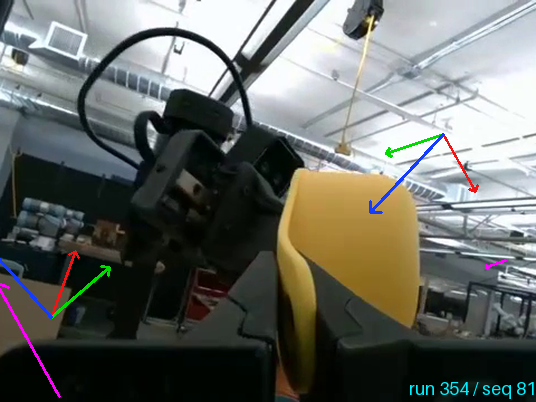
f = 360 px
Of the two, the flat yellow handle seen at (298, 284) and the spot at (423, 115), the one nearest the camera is the flat yellow handle seen at (298, 284).
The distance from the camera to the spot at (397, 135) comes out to 14ft.
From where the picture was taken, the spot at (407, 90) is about 11ft away.
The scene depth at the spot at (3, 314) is 6ft.
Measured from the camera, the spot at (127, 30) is 11ft away.
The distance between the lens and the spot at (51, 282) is 7ft.
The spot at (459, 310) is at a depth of 16ft.
